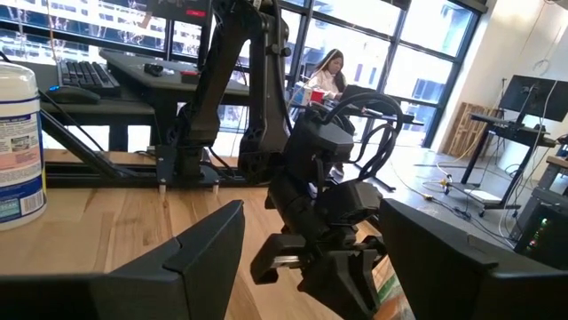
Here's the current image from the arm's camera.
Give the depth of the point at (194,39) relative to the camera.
Maybe 3.07 m.
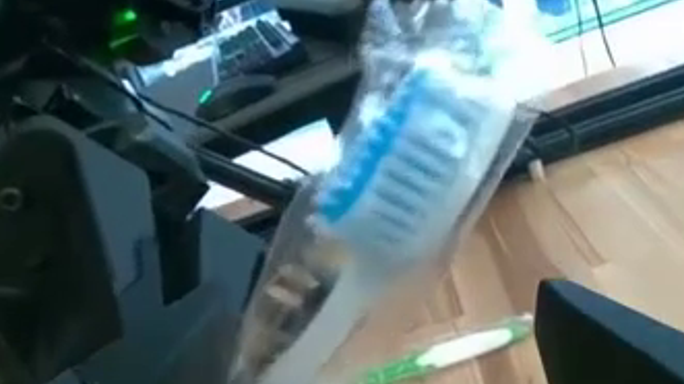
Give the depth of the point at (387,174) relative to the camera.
Maybe 0.11 m.
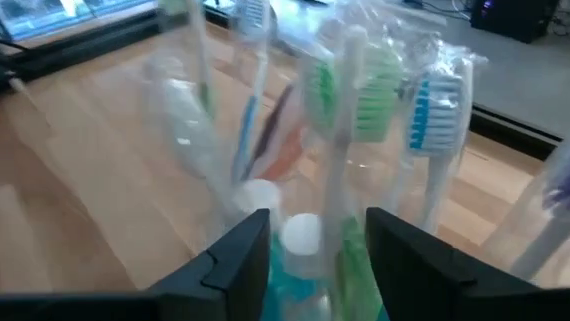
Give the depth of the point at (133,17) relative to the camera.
Maybe 0.58 m.
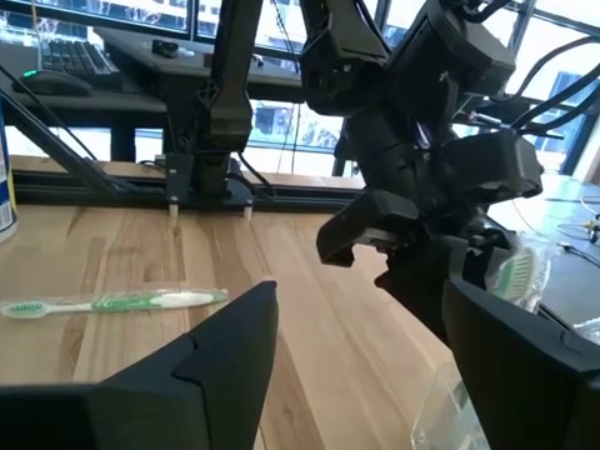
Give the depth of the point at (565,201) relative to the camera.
Maybe 3.68 m.
